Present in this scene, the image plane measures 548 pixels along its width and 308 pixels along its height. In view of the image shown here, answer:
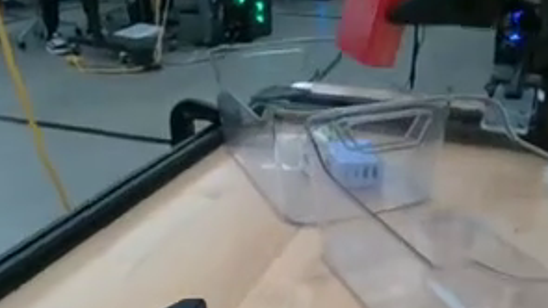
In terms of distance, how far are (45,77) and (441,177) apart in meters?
4.150

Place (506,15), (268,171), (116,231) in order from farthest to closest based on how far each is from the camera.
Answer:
(268,171), (116,231), (506,15)

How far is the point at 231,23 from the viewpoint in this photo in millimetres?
5201

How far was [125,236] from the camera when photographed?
51.5 cm

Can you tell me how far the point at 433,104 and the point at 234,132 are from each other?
0.228 metres

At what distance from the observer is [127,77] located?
4313 mm

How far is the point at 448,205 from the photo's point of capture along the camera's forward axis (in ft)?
1.783

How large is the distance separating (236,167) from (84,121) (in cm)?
304.6

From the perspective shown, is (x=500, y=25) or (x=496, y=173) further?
(x=496, y=173)

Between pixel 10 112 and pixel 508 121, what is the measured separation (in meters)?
3.481

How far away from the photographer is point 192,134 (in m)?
0.693

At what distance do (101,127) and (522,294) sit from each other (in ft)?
10.500

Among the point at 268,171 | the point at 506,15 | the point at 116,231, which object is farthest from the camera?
the point at 268,171

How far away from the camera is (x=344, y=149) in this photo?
0.527 m

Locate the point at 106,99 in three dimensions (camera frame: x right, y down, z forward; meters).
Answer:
(-1.007, -0.324, 3.879)

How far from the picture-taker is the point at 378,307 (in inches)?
15.98

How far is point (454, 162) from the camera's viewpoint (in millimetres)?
632

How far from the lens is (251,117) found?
60.9 cm

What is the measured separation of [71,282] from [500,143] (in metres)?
0.470

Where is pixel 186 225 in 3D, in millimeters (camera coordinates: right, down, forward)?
(-74, 62, 528)

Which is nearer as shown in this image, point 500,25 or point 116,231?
point 500,25

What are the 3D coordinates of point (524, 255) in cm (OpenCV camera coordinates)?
(19.9, 8.0, 45.4)
